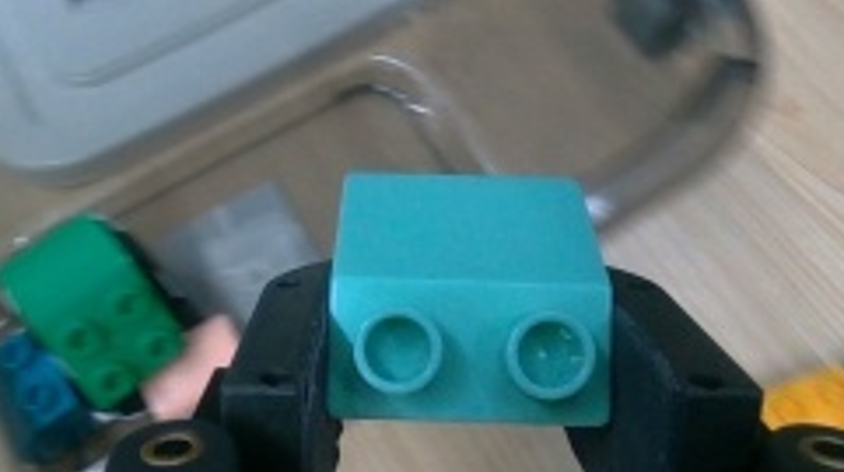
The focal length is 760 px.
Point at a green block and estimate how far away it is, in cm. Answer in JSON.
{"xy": [85, 302], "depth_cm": 23.0}
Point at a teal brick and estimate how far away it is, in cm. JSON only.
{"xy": [471, 298], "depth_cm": 9.1}
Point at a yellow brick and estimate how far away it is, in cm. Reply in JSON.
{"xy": [817, 400], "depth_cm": 23.7}
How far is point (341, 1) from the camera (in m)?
0.316
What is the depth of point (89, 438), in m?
0.252
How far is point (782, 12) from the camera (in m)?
0.310
